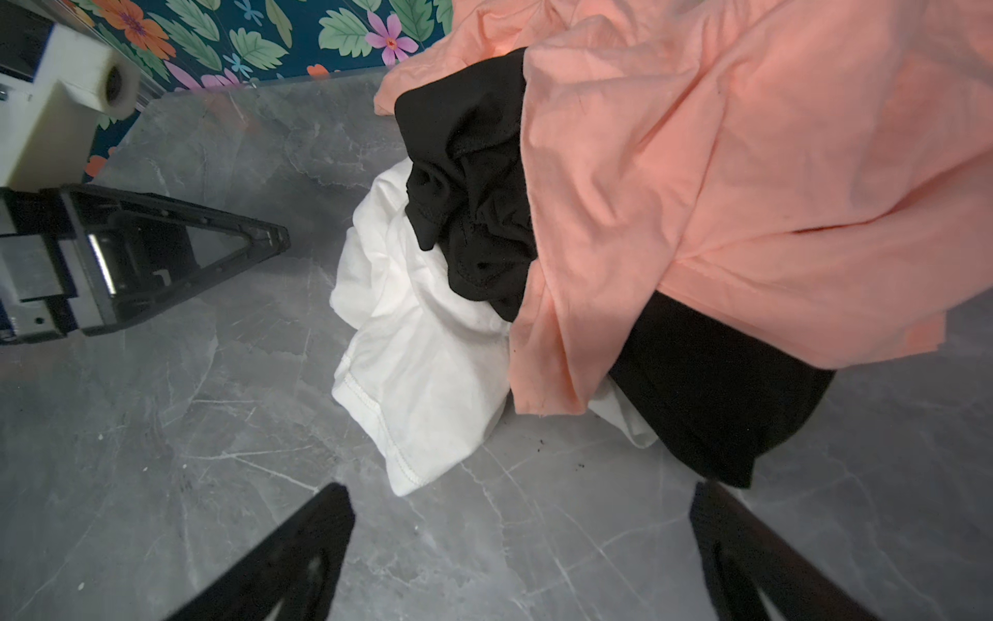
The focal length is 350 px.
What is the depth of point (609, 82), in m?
0.16
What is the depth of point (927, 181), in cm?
14.7
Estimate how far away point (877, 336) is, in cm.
14.8
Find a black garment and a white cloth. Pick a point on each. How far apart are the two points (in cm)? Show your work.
Black garment: at (460, 115), depth ≈ 17.1 cm
White cloth: at (422, 384), depth ≈ 20.6 cm
Gap across the image ≈ 13.5 cm
Depth gap = 20.6 - 17.1 = 3.5 cm
Total distance = sqrt(gap across the image^2 + depth gap^2) = sqrt(13.5^2 + 3.5^2) = 13.9 cm
